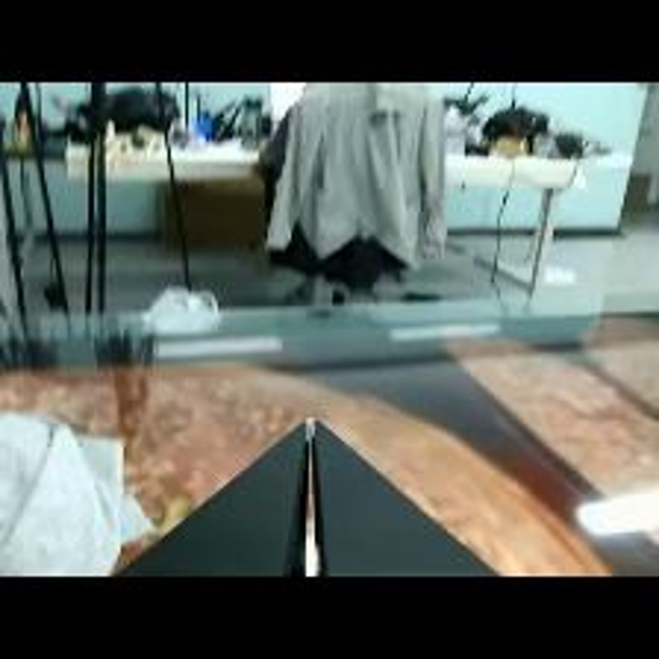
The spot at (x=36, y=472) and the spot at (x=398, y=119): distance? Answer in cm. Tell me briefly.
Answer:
The distance is about 180 centimeters.
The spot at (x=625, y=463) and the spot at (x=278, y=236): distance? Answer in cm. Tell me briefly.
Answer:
The distance is about 154 centimeters.
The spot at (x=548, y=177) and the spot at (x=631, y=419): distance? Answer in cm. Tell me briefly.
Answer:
The distance is about 234 centimeters.
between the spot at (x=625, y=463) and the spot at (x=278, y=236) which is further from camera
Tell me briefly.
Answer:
The spot at (x=278, y=236) is further away.
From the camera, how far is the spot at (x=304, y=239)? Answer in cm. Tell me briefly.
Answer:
Estimated at 221 centimeters.
